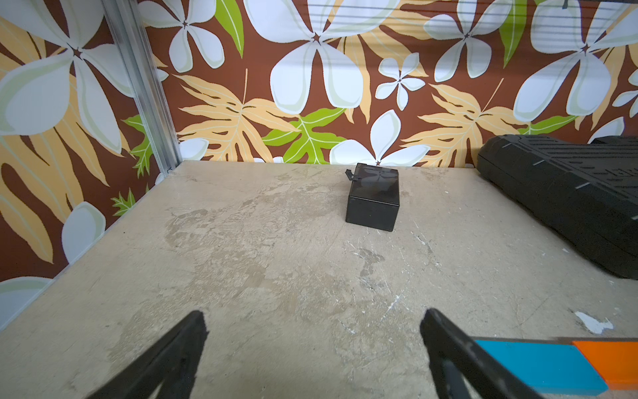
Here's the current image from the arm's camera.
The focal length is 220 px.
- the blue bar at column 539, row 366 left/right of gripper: right
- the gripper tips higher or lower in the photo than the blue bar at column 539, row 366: higher
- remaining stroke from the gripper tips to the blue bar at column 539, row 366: 3.9 cm
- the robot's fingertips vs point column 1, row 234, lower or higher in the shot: lower
